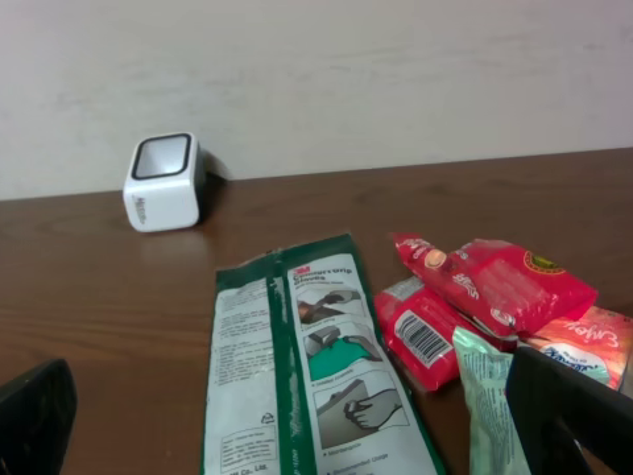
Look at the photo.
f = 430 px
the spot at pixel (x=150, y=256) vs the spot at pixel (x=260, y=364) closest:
The spot at pixel (x=260, y=364)
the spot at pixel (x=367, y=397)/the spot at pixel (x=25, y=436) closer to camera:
The spot at pixel (x=25, y=436)
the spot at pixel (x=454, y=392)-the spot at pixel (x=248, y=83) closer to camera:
The spot at pixel (x=454, y=392)
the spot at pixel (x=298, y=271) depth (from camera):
15 in
